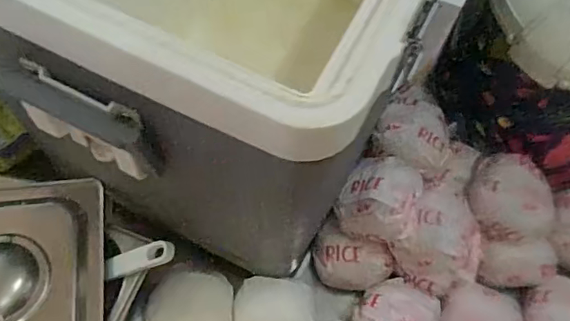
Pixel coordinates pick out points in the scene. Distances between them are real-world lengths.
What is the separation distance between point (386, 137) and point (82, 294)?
32.2 centimetres

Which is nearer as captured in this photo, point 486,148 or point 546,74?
point 546,74

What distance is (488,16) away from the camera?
51.7 centimetres

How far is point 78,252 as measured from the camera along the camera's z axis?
1.515ft

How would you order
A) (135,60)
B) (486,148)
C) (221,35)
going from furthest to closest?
(221,35), (486,148), (135,60)

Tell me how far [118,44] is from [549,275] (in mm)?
475

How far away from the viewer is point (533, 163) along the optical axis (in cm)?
55.3

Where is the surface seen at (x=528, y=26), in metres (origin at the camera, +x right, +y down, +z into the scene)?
(0.207, -0.114, 0.467)

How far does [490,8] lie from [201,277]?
0.37 metres

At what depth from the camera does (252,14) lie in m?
0.71

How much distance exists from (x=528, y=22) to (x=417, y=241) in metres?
0.22

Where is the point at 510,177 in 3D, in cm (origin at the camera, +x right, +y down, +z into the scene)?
(22.3, 1.6, 54.1)

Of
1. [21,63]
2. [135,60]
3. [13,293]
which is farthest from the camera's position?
[13,293]

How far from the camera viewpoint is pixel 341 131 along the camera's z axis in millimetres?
288

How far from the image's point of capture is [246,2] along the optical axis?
70.5 cm

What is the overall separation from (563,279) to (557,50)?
234 mm

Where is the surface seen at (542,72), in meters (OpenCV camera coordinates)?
(0.221, -0.075, 0.473)

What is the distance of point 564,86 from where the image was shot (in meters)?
0.47

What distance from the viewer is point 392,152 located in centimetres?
55.8

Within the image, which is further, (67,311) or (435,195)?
(435,195)

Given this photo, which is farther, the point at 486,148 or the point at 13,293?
the point at 486,148

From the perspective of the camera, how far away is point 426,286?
0.55m

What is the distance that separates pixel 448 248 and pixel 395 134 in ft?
0.41
